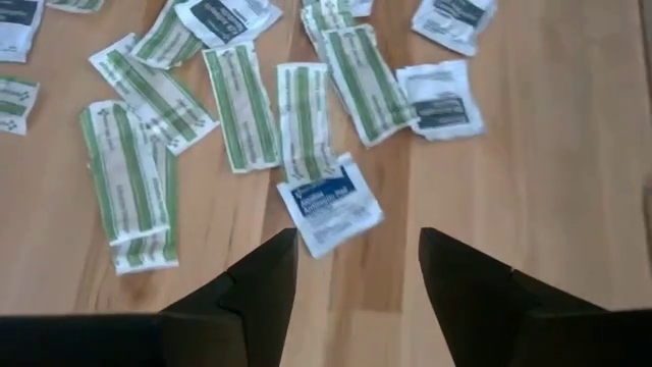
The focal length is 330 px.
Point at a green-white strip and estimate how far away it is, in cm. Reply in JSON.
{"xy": [123, 166], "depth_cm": 19.7}
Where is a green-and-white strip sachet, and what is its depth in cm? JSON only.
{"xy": [250, 130], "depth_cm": 21.0}
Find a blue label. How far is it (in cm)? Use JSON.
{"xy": [316, 195], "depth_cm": 20.5}
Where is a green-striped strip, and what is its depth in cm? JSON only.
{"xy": [255, 92], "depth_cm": 21.7}
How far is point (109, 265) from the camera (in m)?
0.18
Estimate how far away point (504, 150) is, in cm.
22.4
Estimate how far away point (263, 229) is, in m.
0.20
